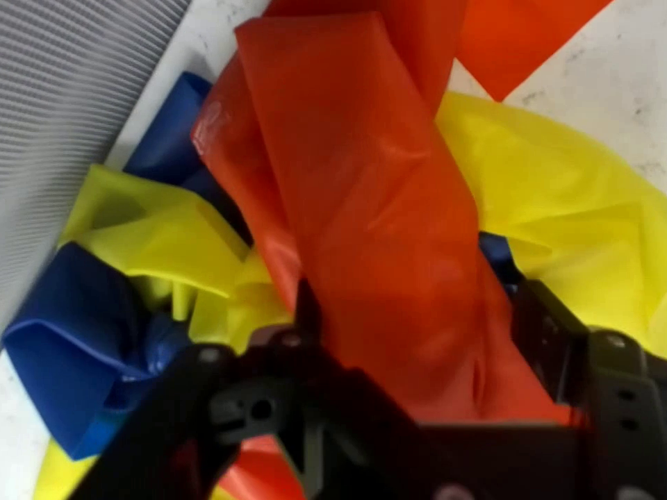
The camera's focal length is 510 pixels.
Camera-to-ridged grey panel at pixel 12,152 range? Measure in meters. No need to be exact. 0.16 m
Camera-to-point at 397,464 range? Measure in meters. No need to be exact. 0.08 m
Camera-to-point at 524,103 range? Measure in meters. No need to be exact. 0.18 m
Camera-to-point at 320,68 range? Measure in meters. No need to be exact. 0.15 m
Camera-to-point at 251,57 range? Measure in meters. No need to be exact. 0.15 m
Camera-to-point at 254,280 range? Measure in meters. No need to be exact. 0.17 m
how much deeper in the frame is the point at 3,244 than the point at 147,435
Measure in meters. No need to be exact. 0.10 m
